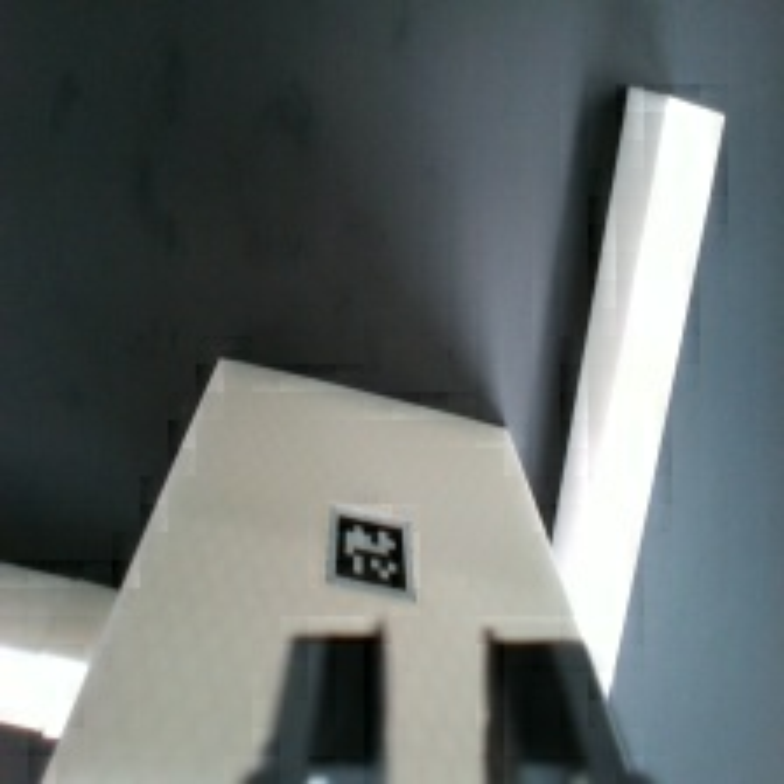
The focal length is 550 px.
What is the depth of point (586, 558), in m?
0.218
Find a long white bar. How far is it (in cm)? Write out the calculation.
Position in the image: (638, 316)
Edges: (577, 384), (667, 399)
Apparent span = √((667 − 577)² + (399 − 384)²) = 91 px
True span ≈ 3.6 cm
Depth = focal length × true span ÷ apparent span = 550 × 3.6 ÷ 91 = 21.8 cm
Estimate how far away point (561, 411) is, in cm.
23.6
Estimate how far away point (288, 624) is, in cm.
13.6
